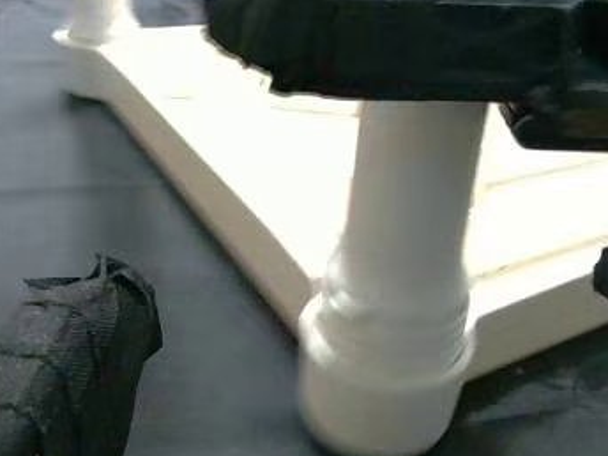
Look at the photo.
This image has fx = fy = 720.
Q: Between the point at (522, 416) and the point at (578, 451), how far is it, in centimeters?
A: 2.0 cm.
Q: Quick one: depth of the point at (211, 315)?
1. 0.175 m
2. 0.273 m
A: 2
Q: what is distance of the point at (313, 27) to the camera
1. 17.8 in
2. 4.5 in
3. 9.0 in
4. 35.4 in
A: 2
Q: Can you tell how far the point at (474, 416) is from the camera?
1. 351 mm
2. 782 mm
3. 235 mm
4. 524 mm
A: 3
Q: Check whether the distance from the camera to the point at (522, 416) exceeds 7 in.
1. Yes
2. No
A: 1
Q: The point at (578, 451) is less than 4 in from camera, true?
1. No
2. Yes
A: 1
